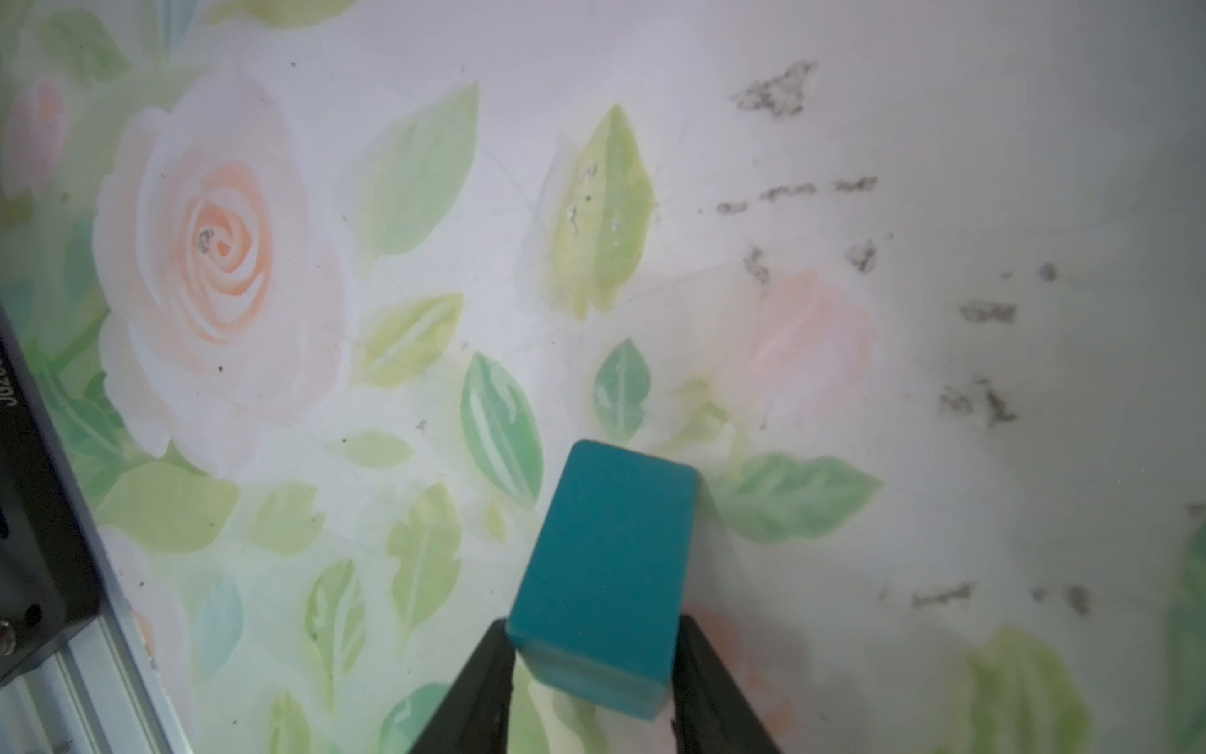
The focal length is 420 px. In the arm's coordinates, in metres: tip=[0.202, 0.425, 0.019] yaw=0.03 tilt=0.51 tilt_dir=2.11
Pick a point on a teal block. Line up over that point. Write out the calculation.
Teal block: at (612, 553)
Going straight down, the gripper lands at: (594, 635)
Gap right in the picture ≈ 0.007 m
Gap up in the picture ≈ 0.021 m
Picture right, in the arm's axes = (cos(yaw), sin(yaw)) = (cos(0.03), sin(0.03)) = (1.000, 0.030)
Picture up, in the arm's axes = (-sin(yaw), cos(yaw)) = (-0.030, 1.000)
Move = gap right * picture right + gap up * picture up = 0.007 * (1.000, 0.030) + 0.021 * (-0.030, 1.000) = (0.006, 0.021) m
Goal = tip + move = (0.202, 0.425) + (0.006, 0.021) = (0.208, 0.446) m
Distance to move = sqrt(0.006^2 + 0.021^2) = 0.022 m
Lined up to begin with (within 0.02 m)? 0.022 >= 0.02, so no
